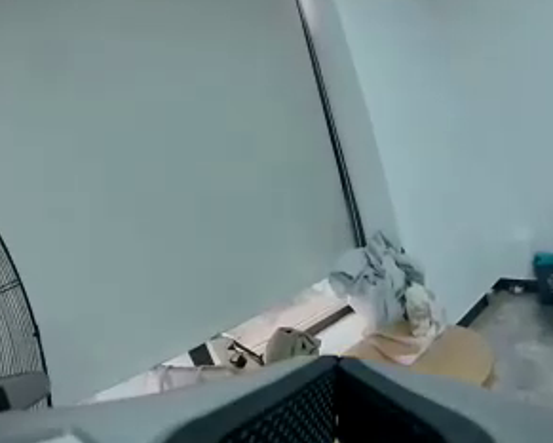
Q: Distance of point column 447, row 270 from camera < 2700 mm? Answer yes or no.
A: yes
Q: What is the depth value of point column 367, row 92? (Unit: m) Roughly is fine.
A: ~1.14 m
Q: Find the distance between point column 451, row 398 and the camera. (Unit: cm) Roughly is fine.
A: ~6 cm
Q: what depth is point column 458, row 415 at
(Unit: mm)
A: ~56 mm
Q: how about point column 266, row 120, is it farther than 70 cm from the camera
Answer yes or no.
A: yes
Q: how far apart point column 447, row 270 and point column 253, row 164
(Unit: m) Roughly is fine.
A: ~1.14 m
